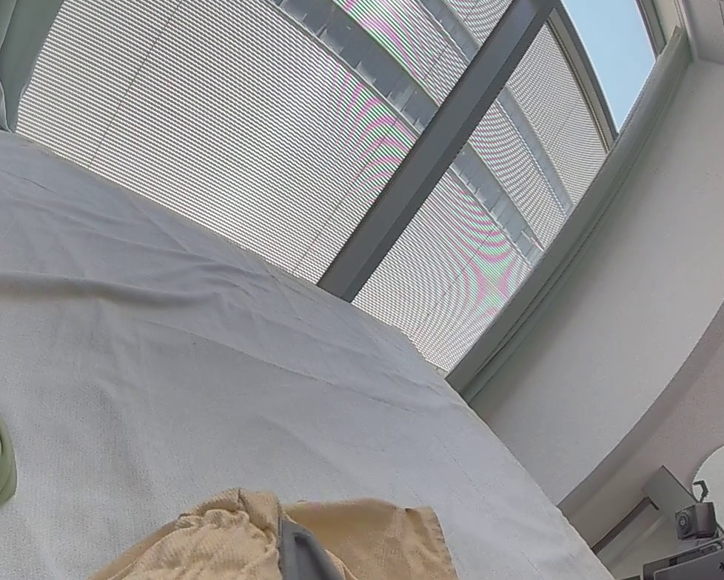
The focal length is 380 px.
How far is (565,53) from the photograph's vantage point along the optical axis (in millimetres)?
1691

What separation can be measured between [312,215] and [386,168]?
0.35 metres

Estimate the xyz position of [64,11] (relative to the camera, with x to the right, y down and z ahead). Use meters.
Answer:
(-0.687, -0.743, 0.662)

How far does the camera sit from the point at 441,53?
1.40 m

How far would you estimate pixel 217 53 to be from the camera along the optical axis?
964 millimetres

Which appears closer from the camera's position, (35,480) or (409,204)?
(35,480)

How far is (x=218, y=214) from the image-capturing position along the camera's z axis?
1.20 m

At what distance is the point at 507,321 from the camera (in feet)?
6.63

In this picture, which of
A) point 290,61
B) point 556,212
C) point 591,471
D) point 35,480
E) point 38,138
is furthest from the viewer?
point 556,212

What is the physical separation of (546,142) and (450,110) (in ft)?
2.02

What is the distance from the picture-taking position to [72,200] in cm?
58.8

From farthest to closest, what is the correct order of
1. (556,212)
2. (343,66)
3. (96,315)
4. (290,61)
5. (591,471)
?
1. (556,212)
2. (591,471)
3. (343,66)
4. (290,61)
5. (96,315)

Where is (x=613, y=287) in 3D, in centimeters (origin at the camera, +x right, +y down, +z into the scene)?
(131.5, -3.3, 190.7)

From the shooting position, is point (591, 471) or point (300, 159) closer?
point (300, 159)

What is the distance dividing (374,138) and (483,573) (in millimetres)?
1354

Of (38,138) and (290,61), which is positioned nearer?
(38,138)

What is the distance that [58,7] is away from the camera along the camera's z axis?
2.002 feet

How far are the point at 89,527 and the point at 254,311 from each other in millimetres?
566

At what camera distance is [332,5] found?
1089 mm

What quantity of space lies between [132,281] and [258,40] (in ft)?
2.98

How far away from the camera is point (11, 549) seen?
123mm

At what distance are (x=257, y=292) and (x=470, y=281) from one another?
129.0 cm

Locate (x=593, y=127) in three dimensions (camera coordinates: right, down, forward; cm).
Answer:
(129.4, -88.1, 196.5)
